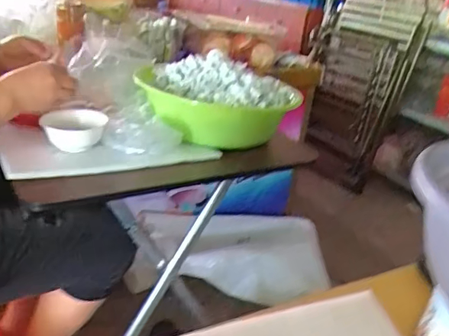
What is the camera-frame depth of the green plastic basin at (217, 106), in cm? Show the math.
Edges: (136, 70), (272, 136)
True span parallel to the image plane ≈ 31.9 cm
Apparent span = √((272 − 136)² + (136 − 70)²) = 151 px
Focal length ≈ 480 px
Depth = focal length × true span / apparent span = 480 × 31.9 / 151 = 101.4 cm
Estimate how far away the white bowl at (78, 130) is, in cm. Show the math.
Edges: (38, 121), (108, 121)
True span parallel to the image plane ≈ 12.7 cm
Apparent span = 108 − 38 = 70 px
Depth = focal length × true span / apparent span = 480 × 12.7 / 70 = 87.1 cm
